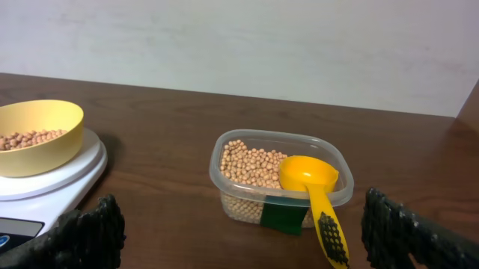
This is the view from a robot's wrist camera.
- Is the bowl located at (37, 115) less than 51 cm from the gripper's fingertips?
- yes
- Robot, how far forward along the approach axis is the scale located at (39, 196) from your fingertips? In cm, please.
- about 14.3 cm
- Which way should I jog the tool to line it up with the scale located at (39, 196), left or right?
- left
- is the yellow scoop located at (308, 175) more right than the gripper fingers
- yes
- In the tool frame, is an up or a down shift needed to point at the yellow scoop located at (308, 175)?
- down
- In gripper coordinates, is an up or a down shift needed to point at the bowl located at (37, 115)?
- down
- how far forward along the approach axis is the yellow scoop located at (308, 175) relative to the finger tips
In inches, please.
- about 6.8 in
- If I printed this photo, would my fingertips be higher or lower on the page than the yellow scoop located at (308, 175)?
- lower
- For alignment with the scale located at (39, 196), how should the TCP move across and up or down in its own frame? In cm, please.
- 22.3 cm left, 10.6 cm down
